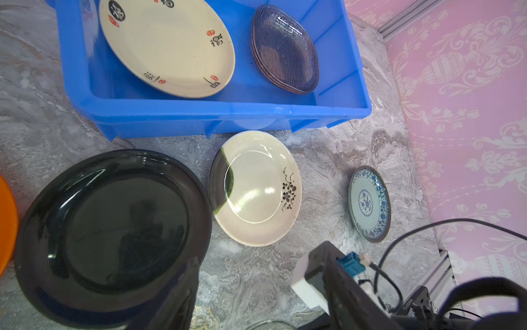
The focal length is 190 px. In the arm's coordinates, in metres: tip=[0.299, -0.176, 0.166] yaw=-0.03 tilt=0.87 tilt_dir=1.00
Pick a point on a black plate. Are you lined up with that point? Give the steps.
Black plate: pixel (118, 222)
Spot straight below the gripper: (197, 237)
Offset right in the picture ≈ -0.076 m
Offset up in the picture ≈ 0.017 m
Picture right, in the arm's axes = (cos(yaw), sin(yaw)) = (cos(-0.03), sin(-0.03)) = (1.000, -0.030)
Picture up, in the arm's axes = (-sin(yaw), cos(yaw)) = (0.030, 1.000)
Move = offset right * picture right + offset up * picture up = -0.076 * (1.000, -0.030) + 0.017 * (0.030, 1.000) = (-0.075, 0.019) m
New position = tip + move = (0.299, -0.176) + (-0.075, 0.019) = (0.224, -0.157) m
Distance to move = sqrt((-0.075)^2 + 0.019^2) = 0.077 m
Lined up (within 0.02 m)? 0.077 >= 0.02, so no
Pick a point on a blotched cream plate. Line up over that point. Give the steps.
Blotched cream plate: pixel (169, 38)
Spot straight below the gripper: (197, 237)
Offset right in the picture ≈ -0.054 m
Offset up in the picture ≈ 0.228 m
Picture right, in the arm's axes = (cos(yaw), sin(yaw)) = (cos(-0.03), sin(-0.03)) = (1.000, -0.030)
Picture up, in the arm's axes = (-sin(yaw), cos(yaw)) = (0.030, 1.000)
Move = offset right * picture right + offset up * picture up = -0.054 * (1.000, -0.030) + 0.228 * (0.030, 1.000) = (-0.047, 0.230) m
New position = tip + move = (0.299, -0.176) + (-0.047, 0.230) = (0.252, 0.054) m
Distance to move = sqrt((-0.047)^2 + 0.230^2) = 0.235 m
Lined up before moving (within 0.02 m)? 0.235 >= 0.02, so no
